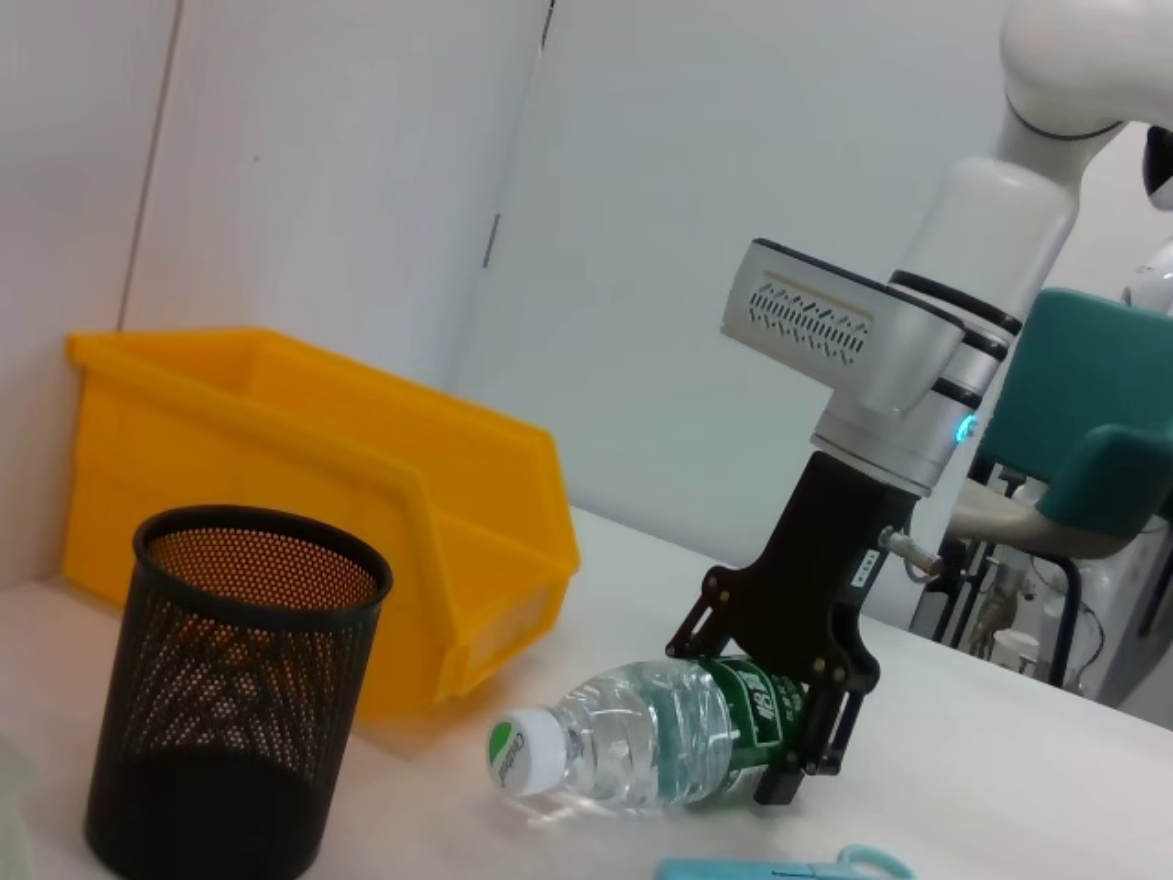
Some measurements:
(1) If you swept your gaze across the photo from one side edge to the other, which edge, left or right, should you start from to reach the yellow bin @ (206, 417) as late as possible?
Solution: right
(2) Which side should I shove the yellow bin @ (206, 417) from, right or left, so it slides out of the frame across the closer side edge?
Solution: right
